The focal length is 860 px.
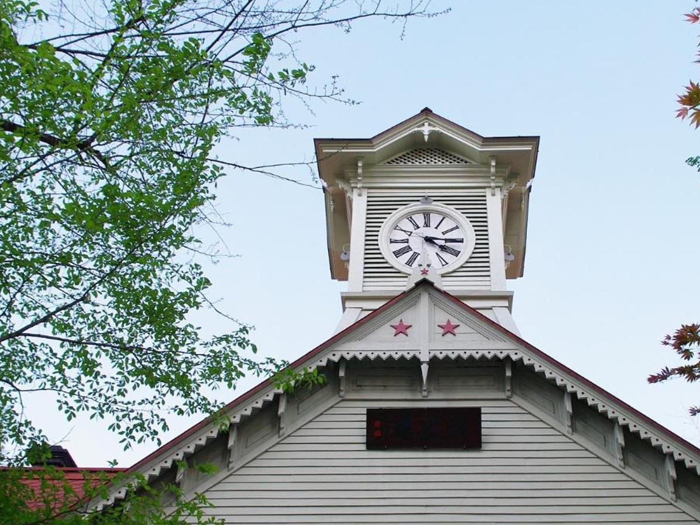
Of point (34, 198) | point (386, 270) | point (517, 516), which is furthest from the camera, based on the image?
point (386, 270)

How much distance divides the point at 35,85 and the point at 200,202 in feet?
6.64

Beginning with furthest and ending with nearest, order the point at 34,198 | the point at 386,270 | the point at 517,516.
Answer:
1. the point at 386,270
2. the point at 517,516
3. the point at 34,198

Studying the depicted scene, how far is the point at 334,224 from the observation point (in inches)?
823

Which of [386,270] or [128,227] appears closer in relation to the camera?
[128,227]

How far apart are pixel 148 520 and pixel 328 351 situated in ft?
14.8

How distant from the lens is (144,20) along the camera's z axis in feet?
26.2

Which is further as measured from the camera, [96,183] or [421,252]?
[421,252]

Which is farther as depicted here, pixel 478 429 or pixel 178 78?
pixel 478 429

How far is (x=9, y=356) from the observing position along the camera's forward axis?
8065 mm

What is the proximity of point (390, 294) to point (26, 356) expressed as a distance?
9891 mm

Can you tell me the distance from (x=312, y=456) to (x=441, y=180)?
8.06 metres

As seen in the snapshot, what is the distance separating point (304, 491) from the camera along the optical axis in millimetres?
12782

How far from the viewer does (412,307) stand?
46.6 ft

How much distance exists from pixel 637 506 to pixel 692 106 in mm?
6604

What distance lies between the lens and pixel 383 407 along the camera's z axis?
1361 centimetres

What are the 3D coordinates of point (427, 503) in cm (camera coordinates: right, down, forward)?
(115, 357, 1255)

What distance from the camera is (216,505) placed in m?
12.8

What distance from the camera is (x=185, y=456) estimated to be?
42.4ft

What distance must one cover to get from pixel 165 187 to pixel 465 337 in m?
6.80

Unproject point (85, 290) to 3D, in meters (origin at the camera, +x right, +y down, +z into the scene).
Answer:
(-2.43, 0.26, 8.18)

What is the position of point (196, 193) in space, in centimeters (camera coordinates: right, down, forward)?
(-149, -67, 858)

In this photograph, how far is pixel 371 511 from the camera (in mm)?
12541
